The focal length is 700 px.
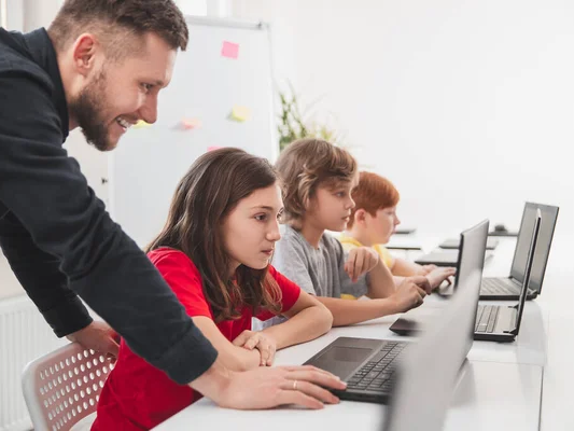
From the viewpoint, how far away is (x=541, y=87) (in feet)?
15.0

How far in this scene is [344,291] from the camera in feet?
7.49

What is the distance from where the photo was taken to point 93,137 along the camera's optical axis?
3.69 feet

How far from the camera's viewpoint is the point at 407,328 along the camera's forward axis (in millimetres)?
1695

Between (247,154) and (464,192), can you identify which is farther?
(464,192)

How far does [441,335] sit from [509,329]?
45.6 inches

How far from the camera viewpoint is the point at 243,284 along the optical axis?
1.62 metres

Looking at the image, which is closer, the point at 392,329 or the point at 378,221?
the point at 392,329

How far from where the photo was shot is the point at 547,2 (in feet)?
14.8

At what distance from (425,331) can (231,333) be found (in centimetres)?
107

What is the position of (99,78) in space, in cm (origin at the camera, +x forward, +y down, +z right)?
(106, -21, -28)

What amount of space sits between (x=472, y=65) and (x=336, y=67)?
93cm

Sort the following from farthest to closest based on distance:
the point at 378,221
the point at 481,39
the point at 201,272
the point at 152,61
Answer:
the point at 481,39, the point at 378,221, the point at 201,272, the point at 152,61

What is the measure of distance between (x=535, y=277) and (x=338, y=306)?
79cm

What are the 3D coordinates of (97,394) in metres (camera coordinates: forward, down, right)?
(1.54, 0.39, -0.41)

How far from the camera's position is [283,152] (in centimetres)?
220

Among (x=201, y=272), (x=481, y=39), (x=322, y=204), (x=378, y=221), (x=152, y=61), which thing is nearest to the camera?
(x=152, y=61)

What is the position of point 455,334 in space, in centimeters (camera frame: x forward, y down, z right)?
(75, 13, 18)

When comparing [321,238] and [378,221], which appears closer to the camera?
[321,238]

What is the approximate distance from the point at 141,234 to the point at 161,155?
37 cm

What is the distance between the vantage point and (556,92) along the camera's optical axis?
4.54 meters

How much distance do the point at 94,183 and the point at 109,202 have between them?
4.2 inches

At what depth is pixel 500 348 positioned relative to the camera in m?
1.59
